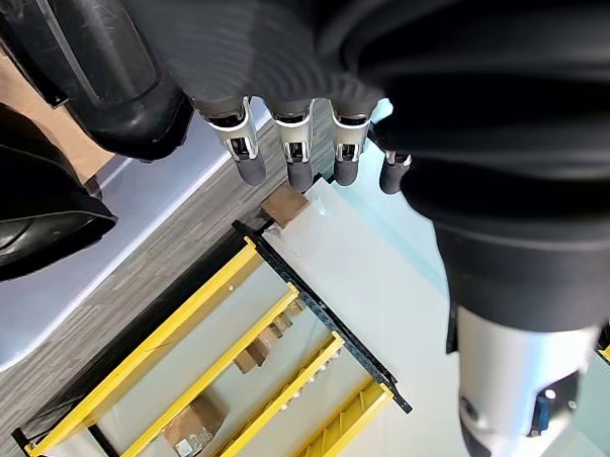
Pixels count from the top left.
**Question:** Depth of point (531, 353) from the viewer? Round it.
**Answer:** 2 inches.

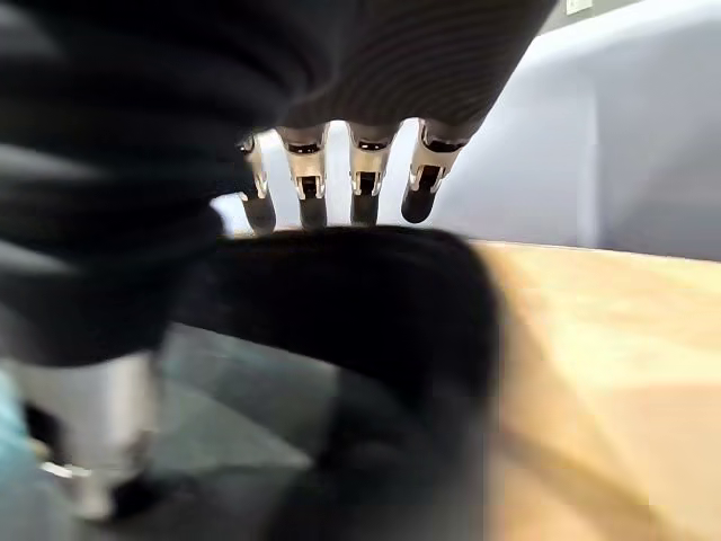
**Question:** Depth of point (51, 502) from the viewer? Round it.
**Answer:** 4 inches.

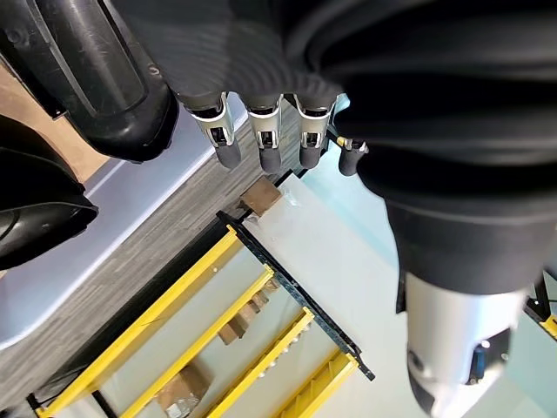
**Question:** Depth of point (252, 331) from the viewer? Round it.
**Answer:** 68 inches.

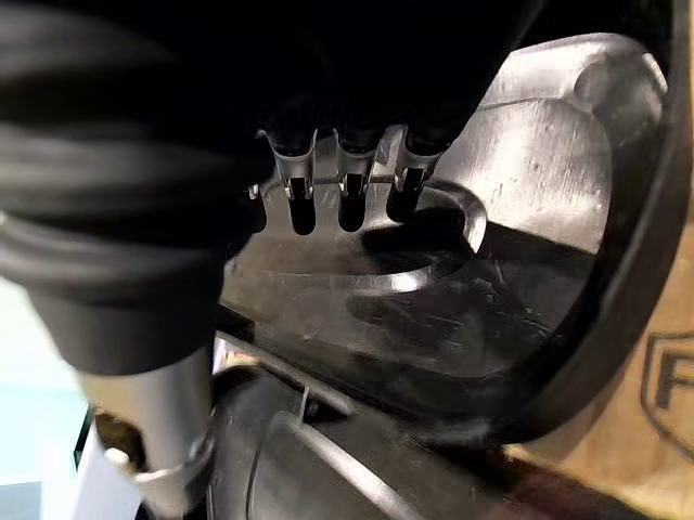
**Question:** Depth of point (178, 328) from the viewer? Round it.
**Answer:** 3 inches.

